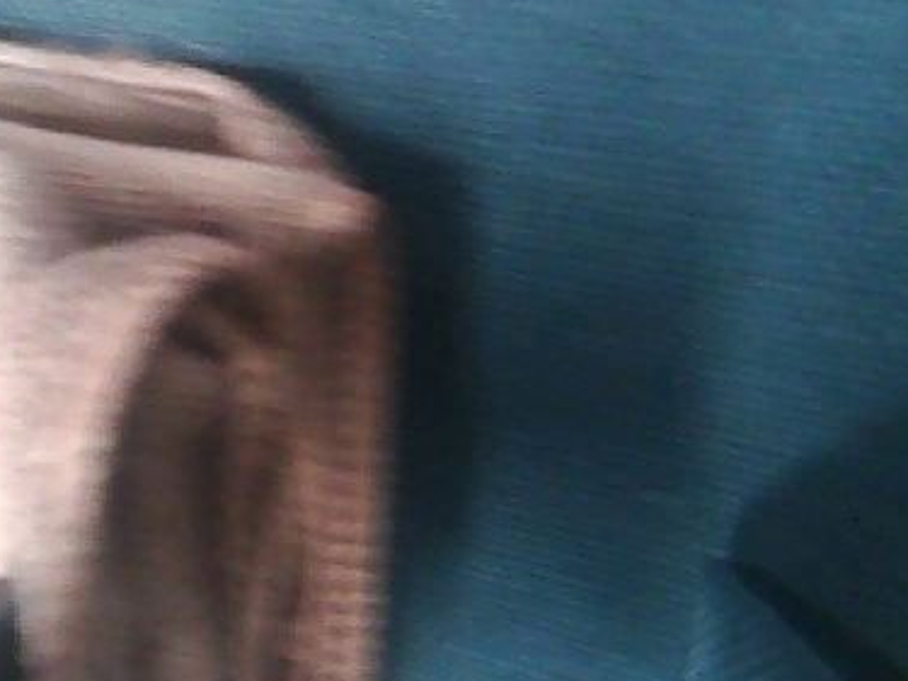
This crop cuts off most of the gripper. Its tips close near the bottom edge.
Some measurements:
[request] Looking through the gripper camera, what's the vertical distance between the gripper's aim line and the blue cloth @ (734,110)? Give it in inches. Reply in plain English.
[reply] The TCP, moving up or down in the tool frame to center on the blue cloth @ (734,110), needs to go 2.0in up.
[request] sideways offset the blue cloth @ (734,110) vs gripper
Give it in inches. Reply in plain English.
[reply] The side-to-side move that centers the gripper on the blue cloth @ (734,110) is 1.5in right.
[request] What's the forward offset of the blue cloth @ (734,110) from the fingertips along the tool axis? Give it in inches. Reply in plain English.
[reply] In the gripper's forward direction, the gap from the tips to the blue cloth @ (734,110) measures 0.7in.
